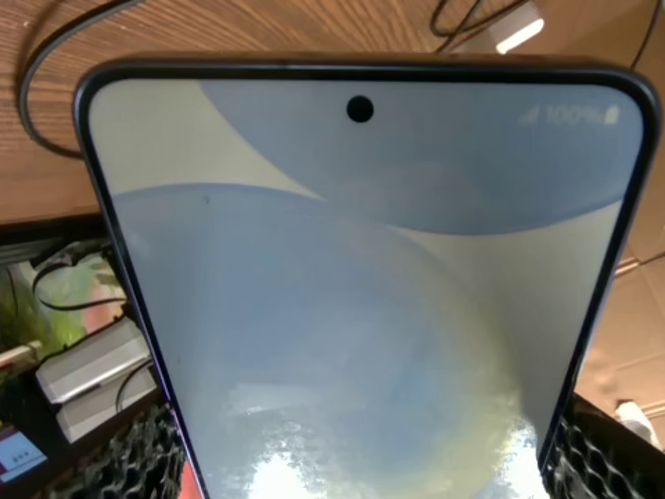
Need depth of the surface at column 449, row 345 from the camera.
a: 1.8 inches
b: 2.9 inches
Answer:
b
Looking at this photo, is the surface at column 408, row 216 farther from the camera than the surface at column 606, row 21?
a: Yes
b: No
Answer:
b
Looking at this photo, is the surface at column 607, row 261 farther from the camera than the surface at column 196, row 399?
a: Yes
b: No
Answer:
b
